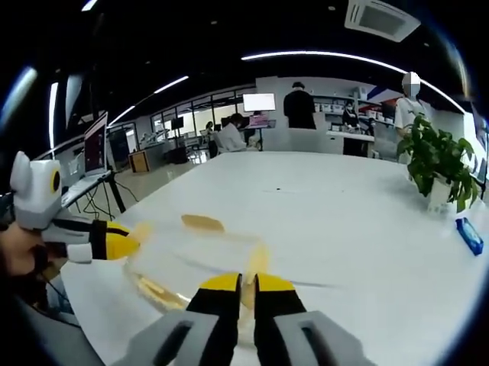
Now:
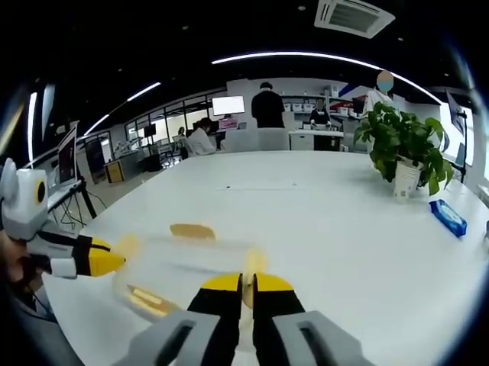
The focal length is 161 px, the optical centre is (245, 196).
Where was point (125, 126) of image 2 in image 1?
[151, 117]
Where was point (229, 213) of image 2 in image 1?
[287, 219]
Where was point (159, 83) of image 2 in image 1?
[187, 77]
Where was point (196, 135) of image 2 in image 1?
[227, 130]
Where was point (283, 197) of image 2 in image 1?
[335, 205]
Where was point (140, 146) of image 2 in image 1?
[167, 137]
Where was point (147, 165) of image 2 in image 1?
[172, 157]
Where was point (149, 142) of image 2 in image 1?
[176, 135]
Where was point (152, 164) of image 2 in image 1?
[178, 156]
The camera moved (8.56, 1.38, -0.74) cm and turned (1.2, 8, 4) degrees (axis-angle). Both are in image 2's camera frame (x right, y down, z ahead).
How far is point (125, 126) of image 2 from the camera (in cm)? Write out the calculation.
Match in image 1: (151, 117)
Lens distortion: too large to triangulate
Estimated depth: about 457.6 cm
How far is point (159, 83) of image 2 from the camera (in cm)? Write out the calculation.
Match in image 1: (187, 77)
Lens distortion: too large to triangulate
Estimated depth: about 286.0 cm
